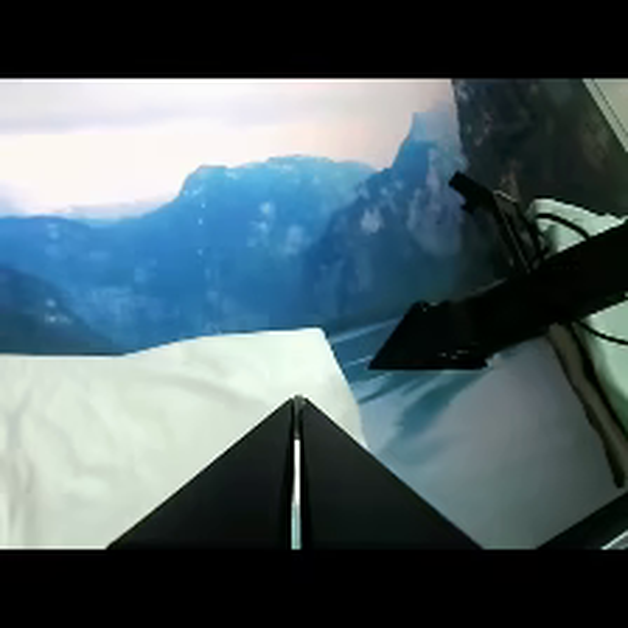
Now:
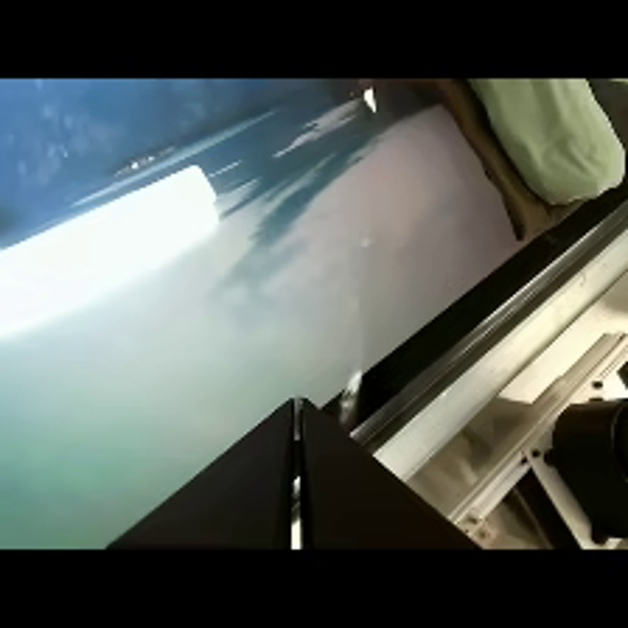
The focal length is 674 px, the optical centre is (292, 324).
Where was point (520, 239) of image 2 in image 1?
[620, 487]
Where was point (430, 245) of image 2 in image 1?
[532, 478]
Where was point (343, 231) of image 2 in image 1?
[452, 450]
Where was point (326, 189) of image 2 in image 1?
[441, 409]
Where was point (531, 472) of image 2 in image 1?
out of view
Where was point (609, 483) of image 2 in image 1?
out of view
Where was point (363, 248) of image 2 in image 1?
[469, 469]
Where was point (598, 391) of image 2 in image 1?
out of view
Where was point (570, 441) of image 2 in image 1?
out of view
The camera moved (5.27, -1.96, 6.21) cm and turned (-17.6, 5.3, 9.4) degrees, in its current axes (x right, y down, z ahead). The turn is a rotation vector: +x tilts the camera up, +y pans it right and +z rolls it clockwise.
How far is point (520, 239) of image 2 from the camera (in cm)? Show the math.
Same point in image 1: (620, 487)
Lens distortion: small
Without the rotation = (620, 487) rotated by (17.6, -5.3, -9.4) degrees = (546, 228)
Disparity in x = 546 - 520 = 26 px
Pixels from centre = 546 - 292 = 254 px
Depth = (focal length * move right - pixels from centre * move ahead) / disparity = (674 * 5.27 - 254 * 6.21) / 26 = (3551.98 - 1577.34) / 26 = 1974.64 / 26 = 75.9 cm
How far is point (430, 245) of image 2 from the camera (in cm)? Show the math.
Same point in image 1: (532, 478)
Lens distortion: small
Without the rotation = (532, 478) rotated by (17.6, -5.3, -9.4) degrees = (465, 233)
Disparity in x = 465 - 430 = 35 px
Pixels from centre = 465 - 292 = 173 px
Depth = (focal length * move right - pixels from centre * move ahead) / disparity = (674 * 5.27 - 173 * 6.21) / 35 = (3551.98 - 1074.33) / 35 = 2477.65 / 35 = 70.8 cm
